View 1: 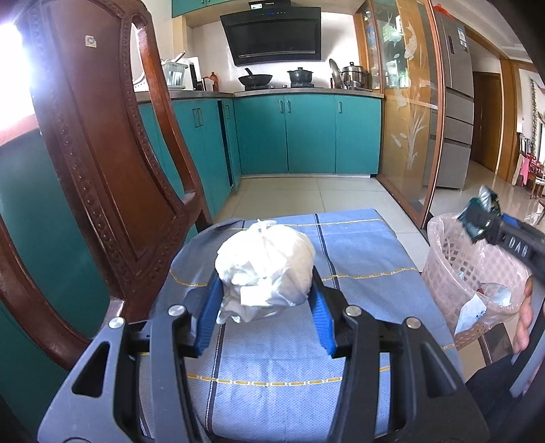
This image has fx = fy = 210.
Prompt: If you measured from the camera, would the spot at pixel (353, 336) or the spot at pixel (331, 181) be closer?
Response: the spot at pixel (353, 336)

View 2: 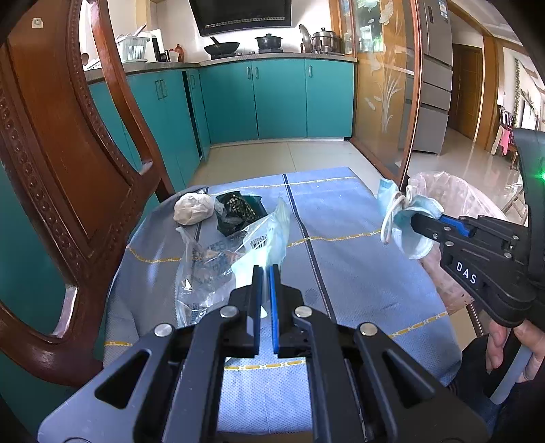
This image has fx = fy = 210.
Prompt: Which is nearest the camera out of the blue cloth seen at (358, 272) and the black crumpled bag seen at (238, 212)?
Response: the blue cloth

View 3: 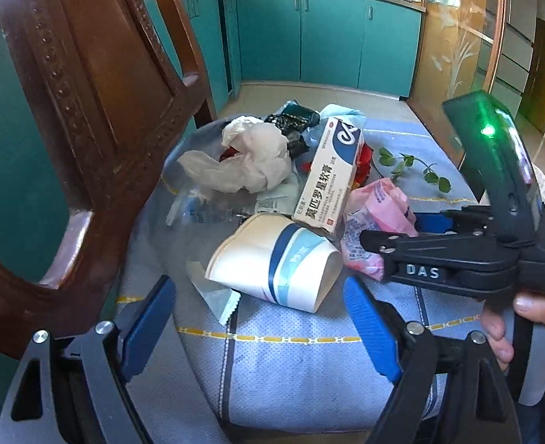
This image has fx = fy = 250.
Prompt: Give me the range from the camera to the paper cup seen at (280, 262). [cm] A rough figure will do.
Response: 18 cm

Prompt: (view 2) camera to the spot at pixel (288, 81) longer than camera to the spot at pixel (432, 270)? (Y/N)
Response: Y

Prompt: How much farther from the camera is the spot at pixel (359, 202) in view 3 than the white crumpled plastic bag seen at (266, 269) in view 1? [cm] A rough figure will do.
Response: 11 cm

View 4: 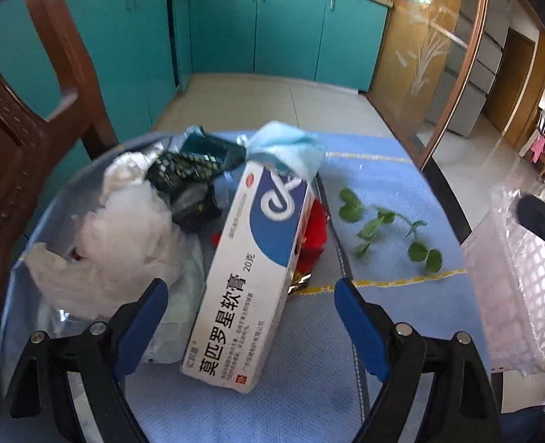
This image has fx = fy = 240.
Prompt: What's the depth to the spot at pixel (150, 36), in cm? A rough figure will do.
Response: 66 cm

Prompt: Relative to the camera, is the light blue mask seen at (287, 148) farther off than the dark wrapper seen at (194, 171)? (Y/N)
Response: Y

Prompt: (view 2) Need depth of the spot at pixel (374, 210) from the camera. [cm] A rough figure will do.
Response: 32 cm

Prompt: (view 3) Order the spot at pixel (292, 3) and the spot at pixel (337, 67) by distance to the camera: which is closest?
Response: the spot at pixel (292, 3)

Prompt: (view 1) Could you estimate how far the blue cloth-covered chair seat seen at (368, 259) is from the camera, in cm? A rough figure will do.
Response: 33 cm

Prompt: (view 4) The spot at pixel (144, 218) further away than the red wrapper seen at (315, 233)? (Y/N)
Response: N

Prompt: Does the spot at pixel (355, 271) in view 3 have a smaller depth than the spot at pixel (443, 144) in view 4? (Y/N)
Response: Y

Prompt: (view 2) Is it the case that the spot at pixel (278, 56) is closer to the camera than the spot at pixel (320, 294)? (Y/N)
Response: N

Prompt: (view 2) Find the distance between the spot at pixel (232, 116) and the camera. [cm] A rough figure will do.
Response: 160 cm

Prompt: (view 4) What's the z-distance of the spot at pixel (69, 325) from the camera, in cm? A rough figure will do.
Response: 12 cm

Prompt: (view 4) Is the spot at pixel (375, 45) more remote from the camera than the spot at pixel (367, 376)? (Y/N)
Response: Y

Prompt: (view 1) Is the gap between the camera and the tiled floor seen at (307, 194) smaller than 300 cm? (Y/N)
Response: Y

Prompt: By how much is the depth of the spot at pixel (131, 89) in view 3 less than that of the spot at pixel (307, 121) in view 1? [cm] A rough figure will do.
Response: 142 cm

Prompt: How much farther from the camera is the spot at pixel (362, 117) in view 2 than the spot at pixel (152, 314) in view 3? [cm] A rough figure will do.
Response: 135 cm

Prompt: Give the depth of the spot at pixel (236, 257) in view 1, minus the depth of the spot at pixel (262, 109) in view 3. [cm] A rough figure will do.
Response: -124 cm

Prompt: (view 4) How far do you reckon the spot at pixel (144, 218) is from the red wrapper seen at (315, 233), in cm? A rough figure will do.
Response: 11 cm

